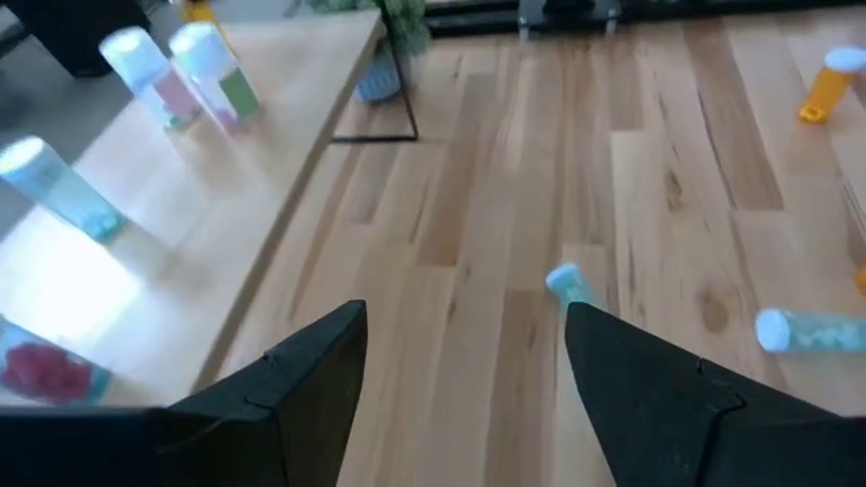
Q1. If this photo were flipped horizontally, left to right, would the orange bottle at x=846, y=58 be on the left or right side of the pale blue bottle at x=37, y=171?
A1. left

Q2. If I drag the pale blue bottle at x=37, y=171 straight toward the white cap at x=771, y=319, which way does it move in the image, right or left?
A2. right

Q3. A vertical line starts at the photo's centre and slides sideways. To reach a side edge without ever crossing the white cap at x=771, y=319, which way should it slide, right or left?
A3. left

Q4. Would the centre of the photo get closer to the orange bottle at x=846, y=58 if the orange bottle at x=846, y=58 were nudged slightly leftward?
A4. yes

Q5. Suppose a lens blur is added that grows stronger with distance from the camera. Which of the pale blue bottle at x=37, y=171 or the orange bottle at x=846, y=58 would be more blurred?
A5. the orange bottle

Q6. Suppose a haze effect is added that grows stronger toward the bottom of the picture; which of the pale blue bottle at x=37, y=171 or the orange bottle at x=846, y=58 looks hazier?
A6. the pale blue bottle

